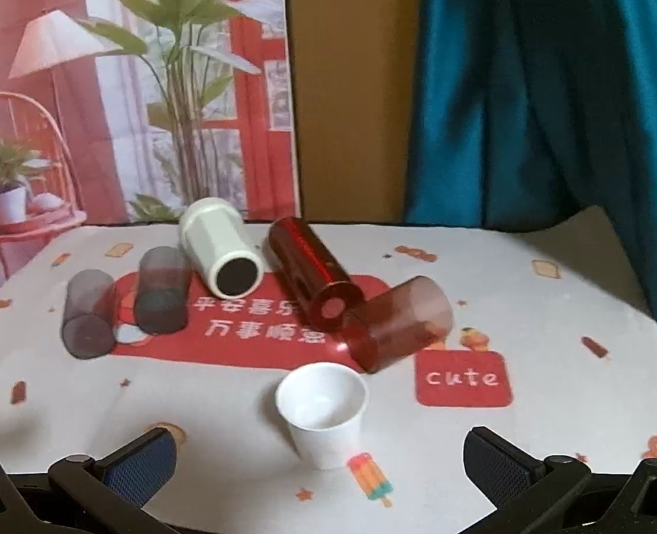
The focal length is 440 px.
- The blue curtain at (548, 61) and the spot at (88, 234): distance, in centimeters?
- 79.3 centimeters
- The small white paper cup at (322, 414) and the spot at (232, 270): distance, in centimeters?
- 22.9 centimeters
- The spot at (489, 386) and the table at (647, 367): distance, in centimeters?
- 20.9 centimeters
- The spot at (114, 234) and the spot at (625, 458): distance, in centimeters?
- 81.0 centimeters
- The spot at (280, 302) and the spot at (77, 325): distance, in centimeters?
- 24.1 centimeters
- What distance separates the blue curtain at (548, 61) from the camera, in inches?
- 17.6 inches
